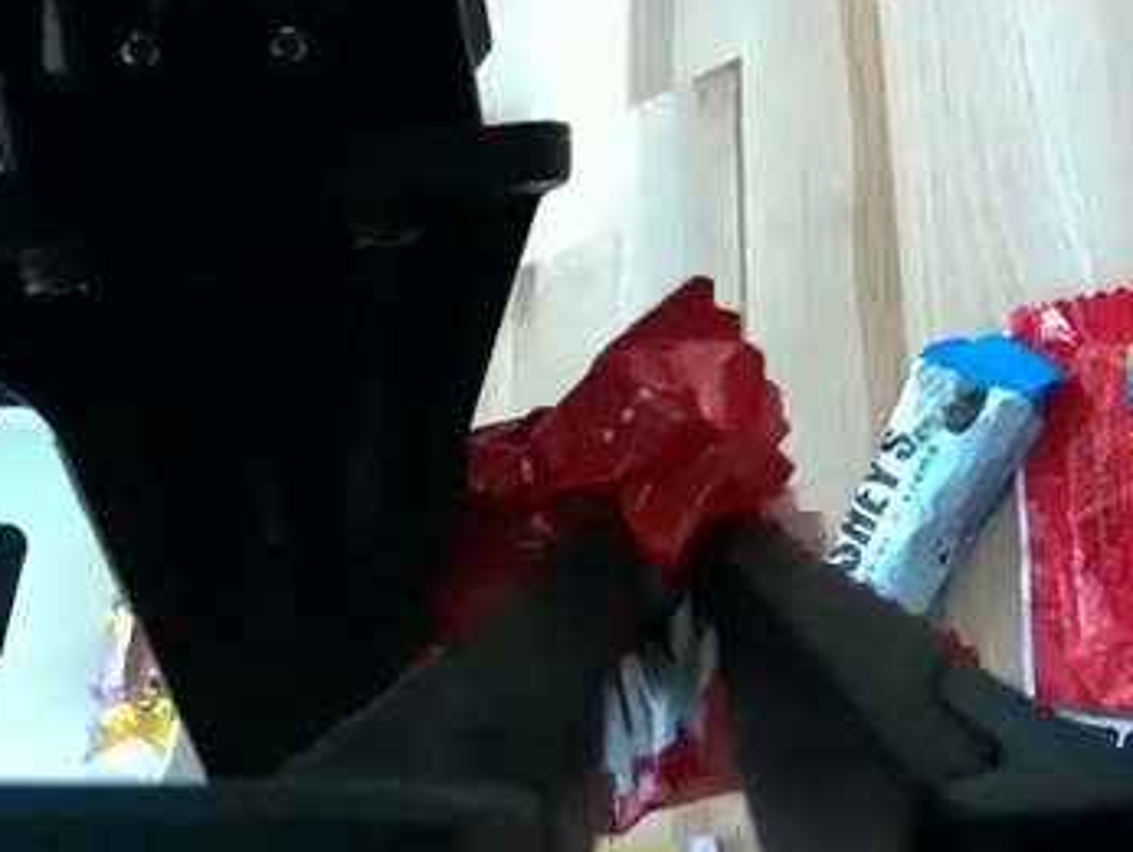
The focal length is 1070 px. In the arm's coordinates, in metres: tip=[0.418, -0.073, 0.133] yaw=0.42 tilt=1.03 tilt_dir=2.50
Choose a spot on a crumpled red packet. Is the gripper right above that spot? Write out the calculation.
Crumpled red packet: at (623, 447)
Spot straight below the gripper: (664, 562)
Gap right in the picture: about 0.002 m
Gap up in the picture: about 0.010 m
Picture right, in the arm's axes = (cos(yaw), sin(yaw)) = (cos(0.42), sin(0.42)) = (0.913, 0.408)
Picture up, in the arm's axes = (-sin(yaw), cos(yaw)) = (-0.408, 0.913)
Move = gap right * picture right + gap up * picture up = 0.002 * (0.913, 0.408) + 0.010 * (-0.408, 0.913) = (-0.002, 0.010) m
Goal = tip + move = (0.418, -0.073) + (-0.002, 0.010) = (0.416, -0.063) m
Length of the move = sqrt((-0.002)^2 + 0.010^2) = 0.010 m
Lined up (within 0.02 m)? 0.010 < 0.02, so yes
